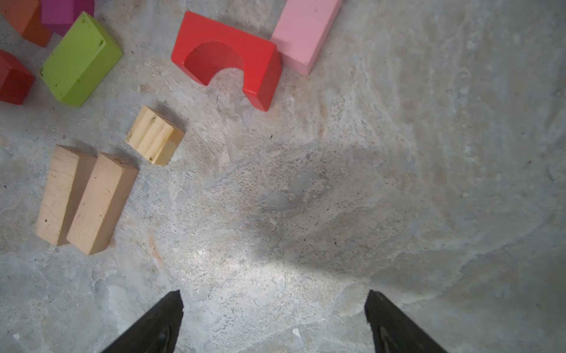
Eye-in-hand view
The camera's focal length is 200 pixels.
does the small ridged block at pixel [154, 137] fall within 6.4 centimetres of gripper tips
Reply YES or NO.
NO
Determine if the pink brick at pixel [307, 16] is positioned left of the end effector. Reply YES or NO.
NO
Going 22 centimetres along the direction the fingers point: short of the pink brick at pixel [307, 16] still? Reply YES or NO.
NO
vertical offset of the pink brick at pixel [307, 16] from the tool axis in the end effector's frame?
12.2 centimetres up
